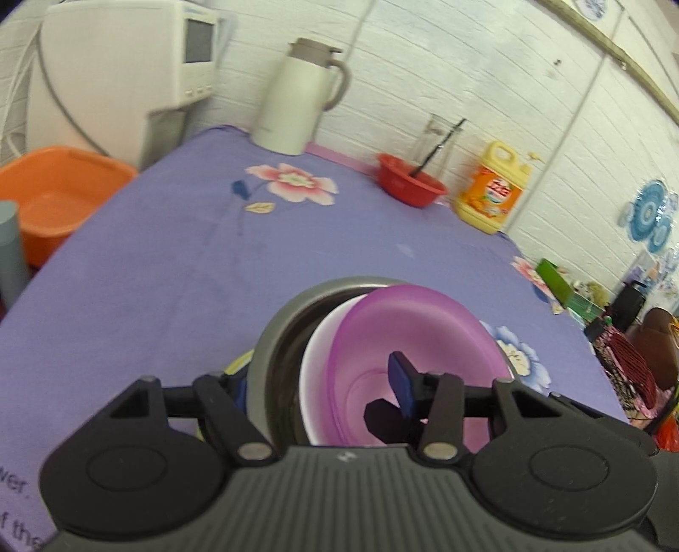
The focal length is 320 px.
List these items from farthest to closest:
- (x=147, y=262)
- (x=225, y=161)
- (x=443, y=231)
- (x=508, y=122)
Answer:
(x=508, y=122) → (x=443, y=231) → (x=225, y=161) → (x=147, y=262)

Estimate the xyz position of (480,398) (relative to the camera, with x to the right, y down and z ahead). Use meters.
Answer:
(0.044, 0.040, 0.096)

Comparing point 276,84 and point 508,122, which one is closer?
point 276,84

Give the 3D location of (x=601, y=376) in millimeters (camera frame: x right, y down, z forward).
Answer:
(488, 184, 448)

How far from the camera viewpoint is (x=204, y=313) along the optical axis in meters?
0.234

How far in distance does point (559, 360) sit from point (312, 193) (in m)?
0.492

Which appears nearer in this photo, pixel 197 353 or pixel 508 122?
pixel 197 353

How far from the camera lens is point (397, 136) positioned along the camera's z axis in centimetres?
73.9

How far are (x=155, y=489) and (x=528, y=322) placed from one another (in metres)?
0.550

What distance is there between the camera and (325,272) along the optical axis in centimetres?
34.6

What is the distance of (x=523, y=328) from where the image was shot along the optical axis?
0.450 m

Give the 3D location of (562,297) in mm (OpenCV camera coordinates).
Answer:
(702, 53, 875)

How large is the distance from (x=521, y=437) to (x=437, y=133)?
2.188 ft

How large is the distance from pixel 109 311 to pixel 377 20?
76.8cm

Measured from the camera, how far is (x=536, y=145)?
2.463 ft

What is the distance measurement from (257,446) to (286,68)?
26.10 inches

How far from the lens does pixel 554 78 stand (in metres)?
0.618

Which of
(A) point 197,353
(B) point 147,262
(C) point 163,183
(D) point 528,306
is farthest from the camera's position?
(D) point 528,306

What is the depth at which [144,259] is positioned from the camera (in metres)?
0.244

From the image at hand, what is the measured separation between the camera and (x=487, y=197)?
0.733 metres

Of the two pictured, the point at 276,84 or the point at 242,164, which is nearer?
the point at 242,164

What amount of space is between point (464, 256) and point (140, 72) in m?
0.708

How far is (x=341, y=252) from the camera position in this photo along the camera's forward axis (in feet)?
1.292
